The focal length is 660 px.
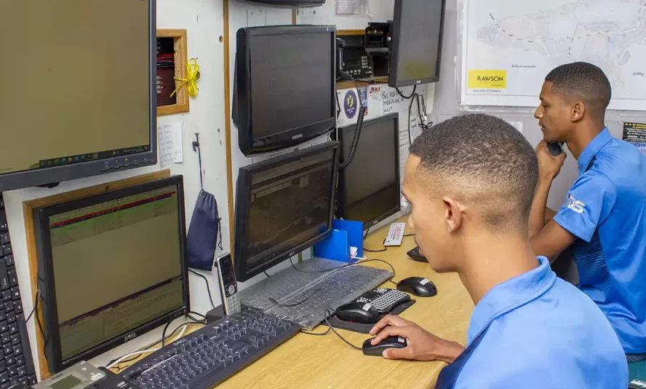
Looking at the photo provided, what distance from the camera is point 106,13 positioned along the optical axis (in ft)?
4.67

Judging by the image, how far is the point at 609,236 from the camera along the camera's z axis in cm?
221

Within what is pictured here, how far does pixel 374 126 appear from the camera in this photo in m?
2.51

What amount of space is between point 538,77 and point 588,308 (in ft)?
6.39

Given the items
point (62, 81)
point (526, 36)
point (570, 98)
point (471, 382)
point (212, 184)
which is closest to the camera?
point (471, 382)

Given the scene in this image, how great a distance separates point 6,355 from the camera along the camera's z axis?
1.41 metres

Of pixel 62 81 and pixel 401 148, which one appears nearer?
pixel 62 81

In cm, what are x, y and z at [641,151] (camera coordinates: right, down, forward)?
(132, -18, 274)

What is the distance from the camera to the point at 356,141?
2359 millimetres

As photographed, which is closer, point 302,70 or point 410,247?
point 302,70

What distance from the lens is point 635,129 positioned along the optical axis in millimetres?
2740

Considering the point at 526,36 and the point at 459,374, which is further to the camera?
the point at 526,36

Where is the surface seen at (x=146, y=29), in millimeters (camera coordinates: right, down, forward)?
(-406, -380, 1523)

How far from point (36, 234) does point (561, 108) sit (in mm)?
1797

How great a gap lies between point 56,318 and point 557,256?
179 centimetres

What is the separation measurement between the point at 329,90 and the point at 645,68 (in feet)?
4.54

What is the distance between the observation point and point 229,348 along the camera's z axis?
1.70m

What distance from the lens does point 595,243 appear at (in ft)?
7.47

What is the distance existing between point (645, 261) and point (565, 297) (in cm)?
128

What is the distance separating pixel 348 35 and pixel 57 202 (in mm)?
1410

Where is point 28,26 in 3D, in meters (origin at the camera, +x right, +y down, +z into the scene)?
(-0.57, -0.32, 1.27)

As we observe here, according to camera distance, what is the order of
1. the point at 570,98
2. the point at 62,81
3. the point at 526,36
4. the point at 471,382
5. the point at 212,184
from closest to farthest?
the point at 471,382 → the point at 62,81 → the point at 212,184 → the point at 570,98 → the point at 526,36

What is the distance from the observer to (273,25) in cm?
211
